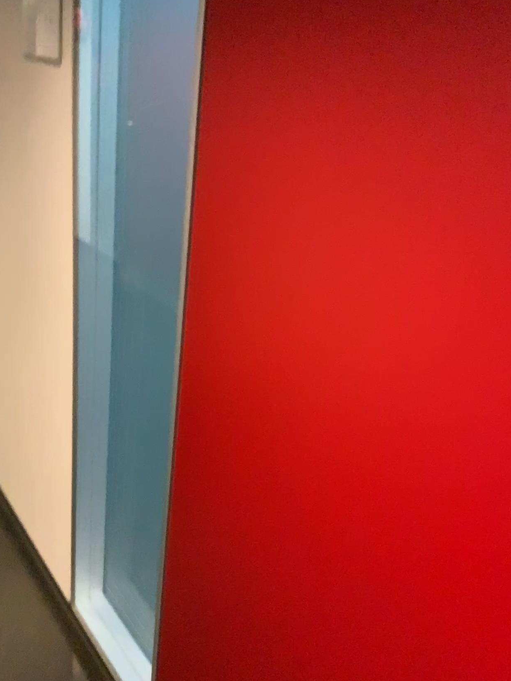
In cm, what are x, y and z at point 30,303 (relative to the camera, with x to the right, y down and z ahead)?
(-60, -10, 178)

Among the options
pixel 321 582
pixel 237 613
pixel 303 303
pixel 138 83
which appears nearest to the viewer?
pixel 303 303

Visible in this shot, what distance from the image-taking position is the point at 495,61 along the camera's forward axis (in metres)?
0.60

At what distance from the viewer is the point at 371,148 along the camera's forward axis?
0.74 meters

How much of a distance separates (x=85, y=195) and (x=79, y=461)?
2.24 feet

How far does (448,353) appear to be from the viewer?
0.70 meters

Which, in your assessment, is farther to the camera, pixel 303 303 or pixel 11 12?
pixel 11 12

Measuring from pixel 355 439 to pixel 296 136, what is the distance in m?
0.39

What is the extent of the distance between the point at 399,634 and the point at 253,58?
761mm

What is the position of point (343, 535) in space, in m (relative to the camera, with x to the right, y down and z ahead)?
(0.12, 0.26, 0.89)

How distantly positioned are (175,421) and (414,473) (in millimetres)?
538

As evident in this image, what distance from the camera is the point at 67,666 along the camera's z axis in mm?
1792

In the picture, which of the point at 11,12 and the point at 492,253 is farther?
the point at 11,12

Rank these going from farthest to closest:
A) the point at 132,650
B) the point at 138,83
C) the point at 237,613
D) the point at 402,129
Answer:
the point at 132,650
the point at 138,83
the point at 237,613
the point at 402,129

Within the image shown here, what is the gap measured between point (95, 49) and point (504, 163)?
1.00 metres

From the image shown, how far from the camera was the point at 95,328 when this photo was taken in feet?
5.12

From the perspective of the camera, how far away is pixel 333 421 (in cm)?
86

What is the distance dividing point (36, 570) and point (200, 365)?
1361mm

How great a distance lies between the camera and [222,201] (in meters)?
0.98

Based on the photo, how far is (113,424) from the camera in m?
1.70

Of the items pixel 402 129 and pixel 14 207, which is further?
pixel 14 207

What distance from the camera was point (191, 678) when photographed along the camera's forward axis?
134 cm

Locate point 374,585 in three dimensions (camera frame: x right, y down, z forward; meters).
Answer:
(0.15, 0.31, 0.85)
